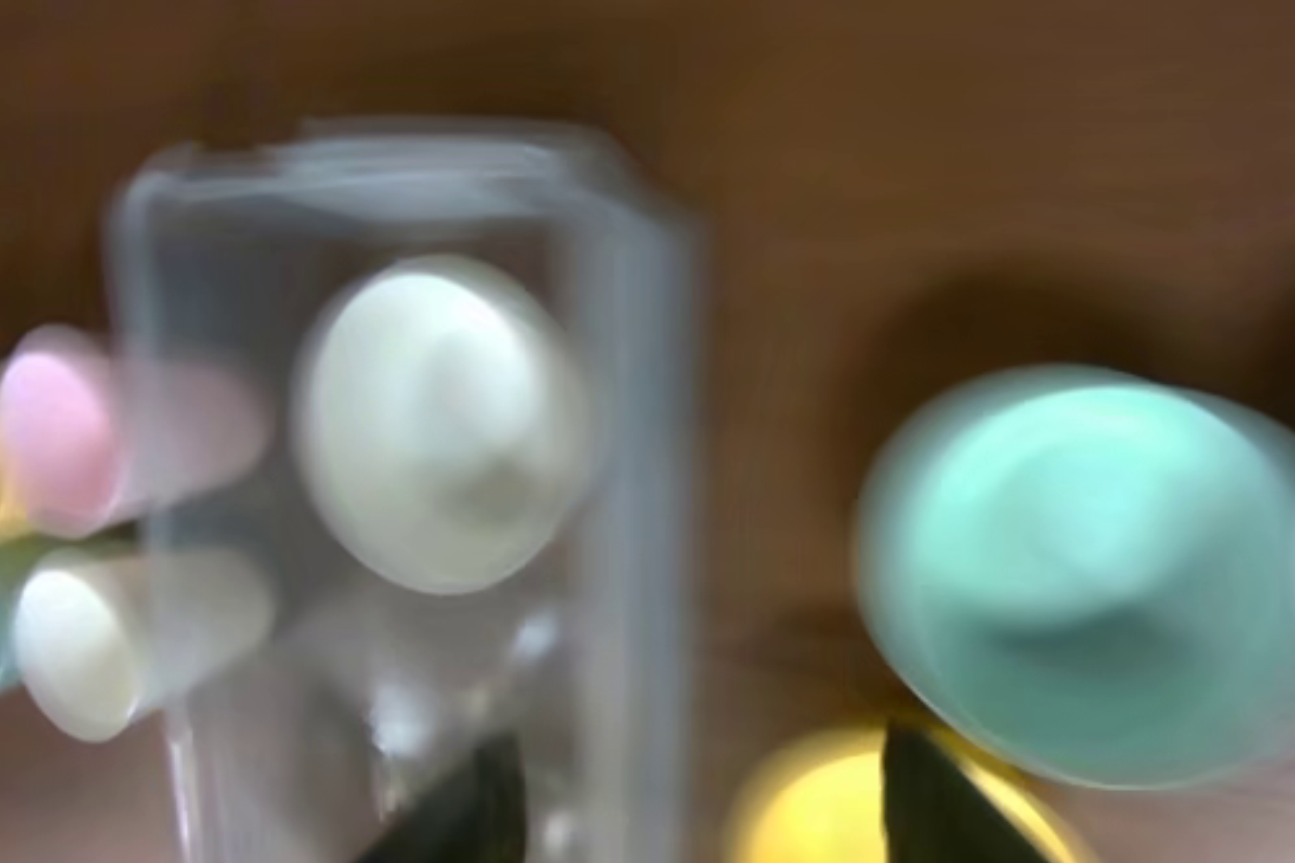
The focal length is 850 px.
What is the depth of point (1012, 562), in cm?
29.6
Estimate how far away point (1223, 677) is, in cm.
26.6
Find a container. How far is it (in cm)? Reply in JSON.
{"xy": [393, 671], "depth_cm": 41.1}
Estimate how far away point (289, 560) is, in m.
0.424
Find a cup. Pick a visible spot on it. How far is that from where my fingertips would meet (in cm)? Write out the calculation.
Where the fingertips would meet: at (682, 774), depth ≈ 9.5 cm
Cup: at (115, 651), depth ≈ 38.7 cm
Ahead = object depth - fingertip depth = 38.7 - 9.5 = 29.2 cm
Right of the fingertips ≈ -26.3 cm
Down from the fingertips ≈ 5.1 cm
Total distance = sqrt(ahead^2 + right^2 + down^2) = sqrt(29.2^2 + (-26.3)^2 + 5.1^2) = 39.6 cm
